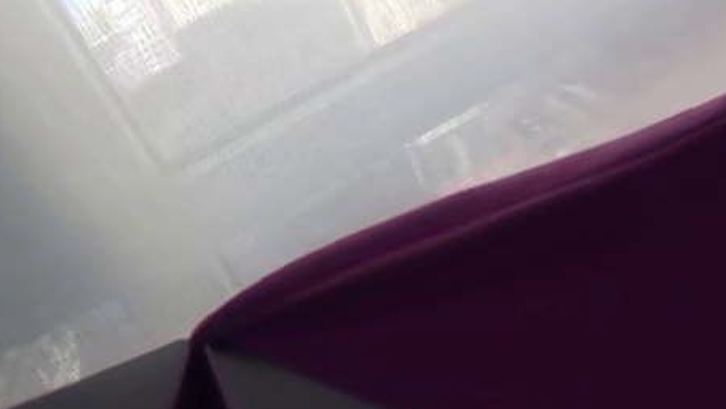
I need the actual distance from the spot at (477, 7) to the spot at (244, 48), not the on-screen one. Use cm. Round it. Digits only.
17
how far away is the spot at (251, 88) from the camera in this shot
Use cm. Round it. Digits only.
34
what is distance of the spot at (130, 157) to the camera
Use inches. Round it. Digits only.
13
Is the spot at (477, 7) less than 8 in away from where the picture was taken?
No.
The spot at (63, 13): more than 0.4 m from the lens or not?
No.
